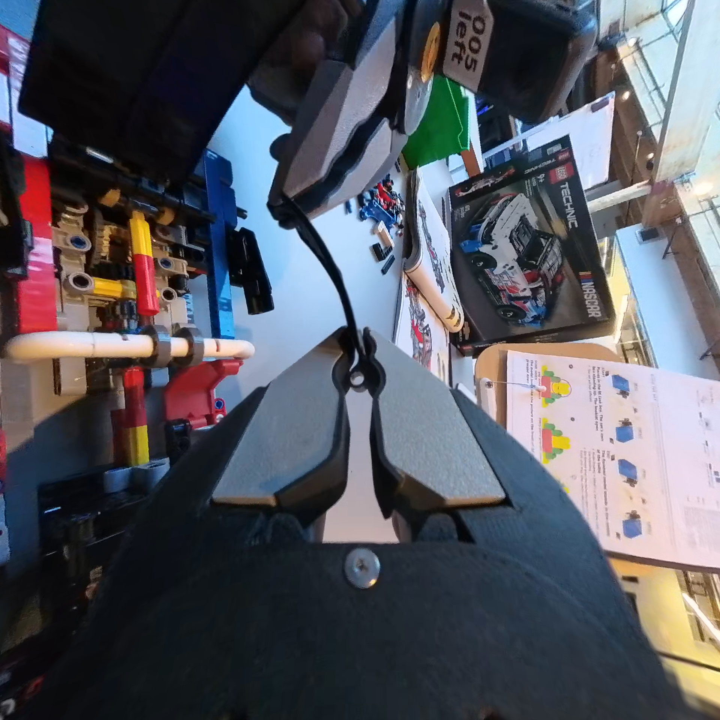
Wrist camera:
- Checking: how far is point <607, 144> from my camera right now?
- 263.6 centimeters
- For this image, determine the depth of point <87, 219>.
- 12.8 centimeters
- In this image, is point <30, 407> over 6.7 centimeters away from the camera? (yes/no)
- Yes
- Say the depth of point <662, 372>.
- 49.6 centimeters
